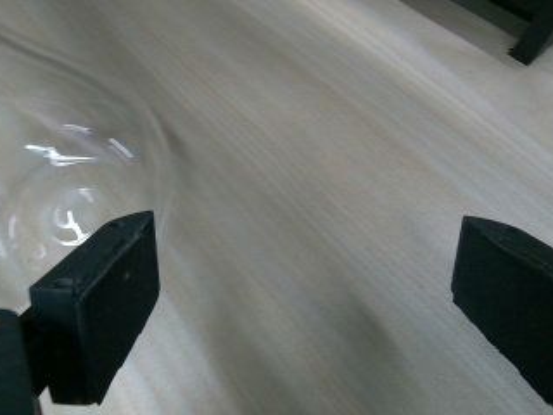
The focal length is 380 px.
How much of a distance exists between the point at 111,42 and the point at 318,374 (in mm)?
186

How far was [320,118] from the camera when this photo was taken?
0.17 meters

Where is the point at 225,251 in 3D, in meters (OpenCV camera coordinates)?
(-0.019, 0.017, 0.142)

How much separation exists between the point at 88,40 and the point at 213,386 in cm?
18.0

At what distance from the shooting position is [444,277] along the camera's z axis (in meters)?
0.14

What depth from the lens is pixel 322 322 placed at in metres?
0.13

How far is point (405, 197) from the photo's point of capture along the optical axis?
0.15 metres

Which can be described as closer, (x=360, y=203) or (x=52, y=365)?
(x=52, y=365)

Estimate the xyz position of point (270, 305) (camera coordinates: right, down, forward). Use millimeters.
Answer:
(-2, 35, 133)

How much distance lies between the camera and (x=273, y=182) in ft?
0.51

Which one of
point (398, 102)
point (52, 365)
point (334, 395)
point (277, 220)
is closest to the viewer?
point (52, 365)

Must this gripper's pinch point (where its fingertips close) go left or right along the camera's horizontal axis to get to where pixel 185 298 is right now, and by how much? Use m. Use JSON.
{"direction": "left", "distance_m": 0.040}

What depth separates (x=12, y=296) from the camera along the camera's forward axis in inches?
5.37

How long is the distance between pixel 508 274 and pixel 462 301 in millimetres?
18

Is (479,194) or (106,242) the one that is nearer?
(106,242)

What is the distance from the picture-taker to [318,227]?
14.5 centimetres

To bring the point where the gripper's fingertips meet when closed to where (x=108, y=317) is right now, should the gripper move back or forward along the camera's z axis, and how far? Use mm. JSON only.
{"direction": "back", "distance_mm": 43}

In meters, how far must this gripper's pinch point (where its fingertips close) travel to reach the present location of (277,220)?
0.04

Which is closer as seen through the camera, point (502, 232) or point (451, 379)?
point (502, 232)

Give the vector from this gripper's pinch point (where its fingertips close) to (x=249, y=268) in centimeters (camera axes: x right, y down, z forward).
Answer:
(-1.7, 1.6, 2.7)

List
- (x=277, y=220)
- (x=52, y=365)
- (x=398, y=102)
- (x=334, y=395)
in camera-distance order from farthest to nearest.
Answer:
1. (x=398, y=102)
2. (x=277, y=220)
3. (x=334, y=395)
4. (x=52, y=365)

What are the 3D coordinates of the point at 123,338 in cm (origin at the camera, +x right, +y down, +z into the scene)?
(-3.1, 2.6, 7.5)

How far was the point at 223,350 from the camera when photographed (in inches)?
5.01

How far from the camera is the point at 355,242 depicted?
142 mm

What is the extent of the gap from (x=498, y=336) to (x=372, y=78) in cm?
12.9

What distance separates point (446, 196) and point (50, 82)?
0.19 meters

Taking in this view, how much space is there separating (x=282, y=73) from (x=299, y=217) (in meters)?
0.07
